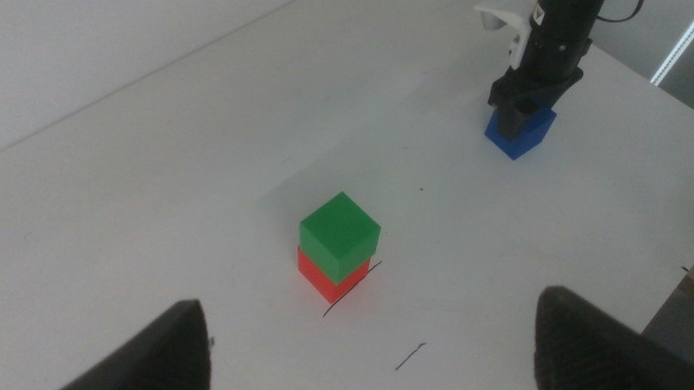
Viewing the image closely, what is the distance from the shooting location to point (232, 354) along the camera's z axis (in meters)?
0.50

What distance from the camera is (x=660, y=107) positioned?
69.5 centimetres

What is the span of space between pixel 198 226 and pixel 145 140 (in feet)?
0.46

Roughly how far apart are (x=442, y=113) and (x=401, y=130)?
0.201ft

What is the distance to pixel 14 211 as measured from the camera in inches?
22.86

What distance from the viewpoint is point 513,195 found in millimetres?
610

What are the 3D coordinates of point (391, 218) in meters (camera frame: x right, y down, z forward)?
(0.048, 0.025, 0.588)

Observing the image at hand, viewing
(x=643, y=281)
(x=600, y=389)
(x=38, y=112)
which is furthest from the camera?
(x=38, y=112)

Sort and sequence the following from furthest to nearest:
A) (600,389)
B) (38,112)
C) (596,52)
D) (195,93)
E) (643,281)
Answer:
(596,52) > (195,93) > (38,112) > (643,281) > (600,389)

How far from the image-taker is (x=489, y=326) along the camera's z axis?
1.708ft

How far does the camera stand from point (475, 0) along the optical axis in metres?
0.81

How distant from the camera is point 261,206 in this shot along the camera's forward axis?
59.3 centimetres

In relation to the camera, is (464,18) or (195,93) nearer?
(195,93)

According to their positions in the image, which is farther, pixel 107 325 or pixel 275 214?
pixel 275 214

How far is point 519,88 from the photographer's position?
0.55 metres

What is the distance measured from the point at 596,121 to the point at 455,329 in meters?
0.35

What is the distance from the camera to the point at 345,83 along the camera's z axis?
2.310 ft

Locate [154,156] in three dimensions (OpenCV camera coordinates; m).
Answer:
(-0.221, -0.044, 0.627)

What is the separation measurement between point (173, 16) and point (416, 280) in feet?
1.37

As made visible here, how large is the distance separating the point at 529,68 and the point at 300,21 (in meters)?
0.36

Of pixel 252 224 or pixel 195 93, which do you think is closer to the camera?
pixel 252 224

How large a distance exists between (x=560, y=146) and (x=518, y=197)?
0.330ft

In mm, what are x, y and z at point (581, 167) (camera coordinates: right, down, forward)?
(279, -33, 635)
